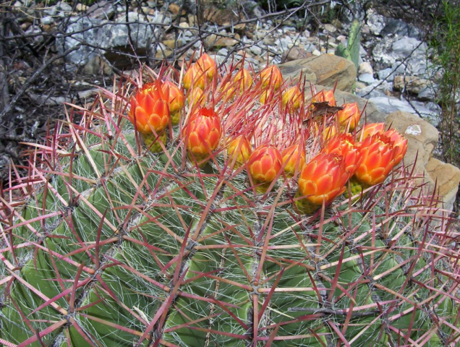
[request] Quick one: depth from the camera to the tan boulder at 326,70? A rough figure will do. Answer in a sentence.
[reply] The tan boulder at 326,70 sits about 1.6 m away.
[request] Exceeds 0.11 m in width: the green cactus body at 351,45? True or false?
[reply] false
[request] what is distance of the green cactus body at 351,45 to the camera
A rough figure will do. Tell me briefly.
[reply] Approximately 1.9 m.
